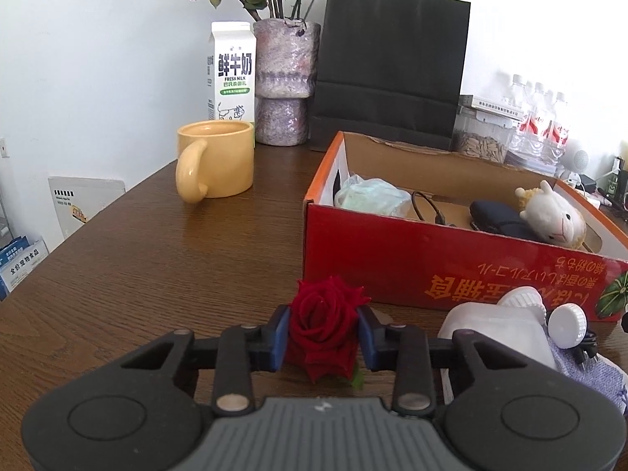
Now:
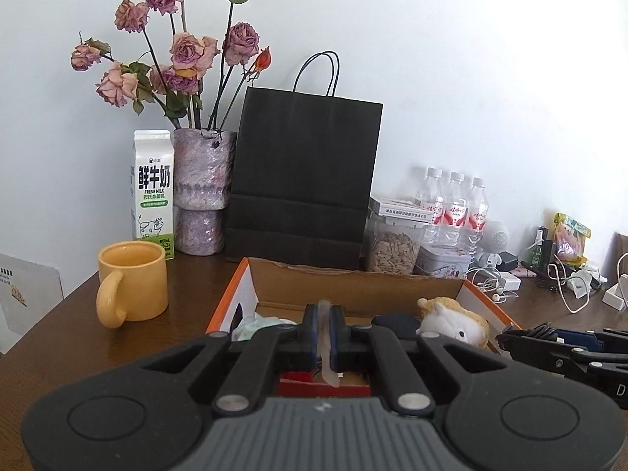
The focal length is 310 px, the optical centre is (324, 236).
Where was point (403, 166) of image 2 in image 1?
[488, 71]
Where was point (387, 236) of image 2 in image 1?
[475, 136]
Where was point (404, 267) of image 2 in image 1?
hidden
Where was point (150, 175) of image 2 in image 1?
[231, 63]
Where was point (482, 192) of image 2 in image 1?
[565, 107]
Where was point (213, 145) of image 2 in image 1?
[298, 33]
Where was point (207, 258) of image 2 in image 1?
[290, 147]
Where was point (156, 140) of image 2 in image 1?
[236, 31]
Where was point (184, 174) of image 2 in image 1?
[267, 62]
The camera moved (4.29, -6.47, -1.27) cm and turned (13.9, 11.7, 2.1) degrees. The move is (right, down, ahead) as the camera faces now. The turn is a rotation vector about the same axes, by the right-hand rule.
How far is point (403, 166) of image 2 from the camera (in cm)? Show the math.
In image 1: (488, 71)
Lens distortion: too large to triangulate
Depth ≈ 67.0 cm
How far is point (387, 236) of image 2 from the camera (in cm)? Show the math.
In image 1: (475, 136)
Lens distortion: too large to triangulate
Depth ≈ 58.7 cm
